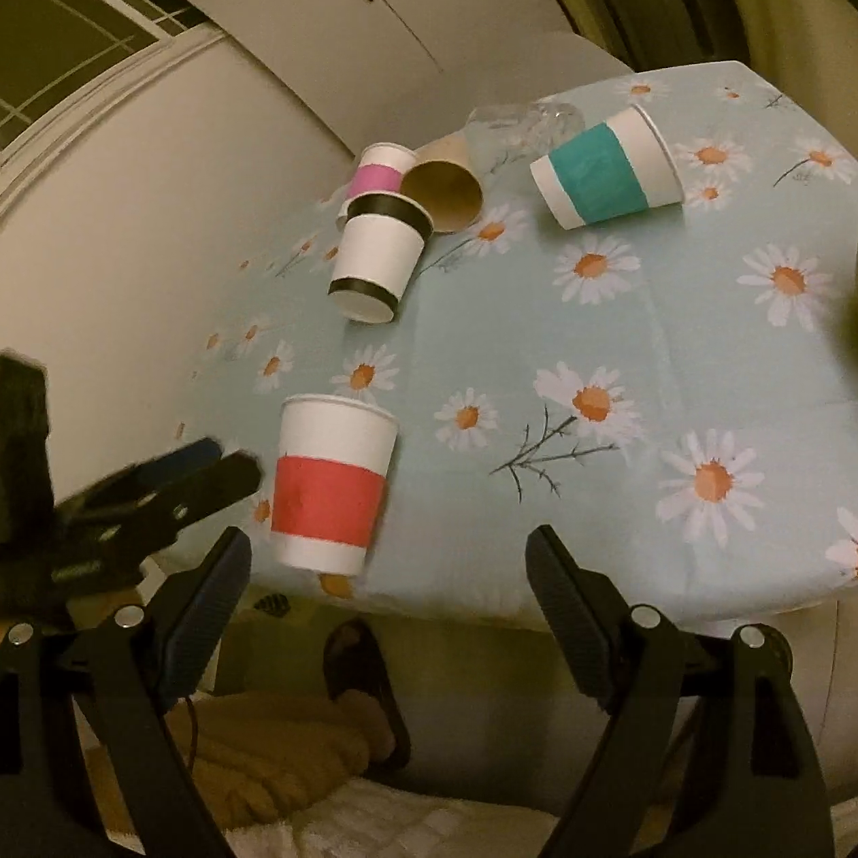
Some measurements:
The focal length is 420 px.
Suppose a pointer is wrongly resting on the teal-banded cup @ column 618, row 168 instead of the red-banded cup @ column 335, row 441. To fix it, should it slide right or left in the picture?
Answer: left
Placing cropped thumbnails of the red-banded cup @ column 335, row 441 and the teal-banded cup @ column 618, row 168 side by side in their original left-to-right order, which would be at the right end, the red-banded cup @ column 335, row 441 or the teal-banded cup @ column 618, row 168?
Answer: the teal-banded cup
